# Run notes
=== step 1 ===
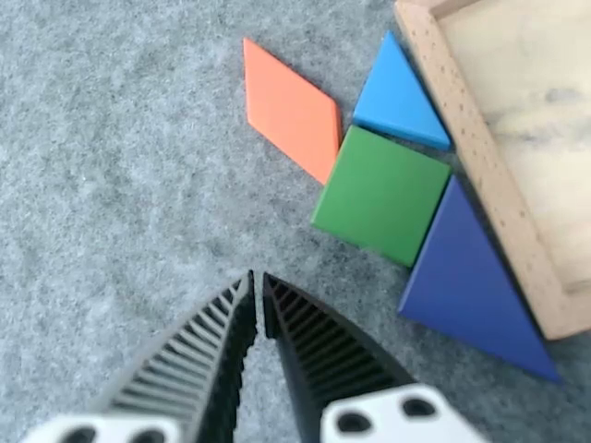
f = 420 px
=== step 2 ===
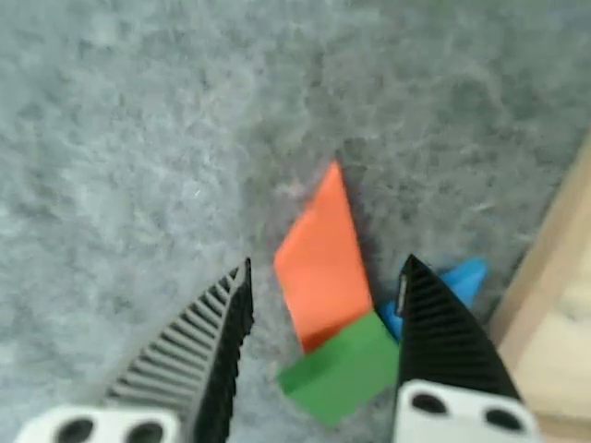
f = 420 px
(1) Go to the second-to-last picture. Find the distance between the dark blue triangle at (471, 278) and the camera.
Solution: 11.5 centimeters.
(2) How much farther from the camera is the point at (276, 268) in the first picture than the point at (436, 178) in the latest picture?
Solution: 2.3 centimeters.
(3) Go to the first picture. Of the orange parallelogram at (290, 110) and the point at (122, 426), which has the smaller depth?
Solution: The point at (122, 426).
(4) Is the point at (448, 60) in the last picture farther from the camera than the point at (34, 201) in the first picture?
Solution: No.
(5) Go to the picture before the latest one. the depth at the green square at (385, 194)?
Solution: 12.1 centimeters.
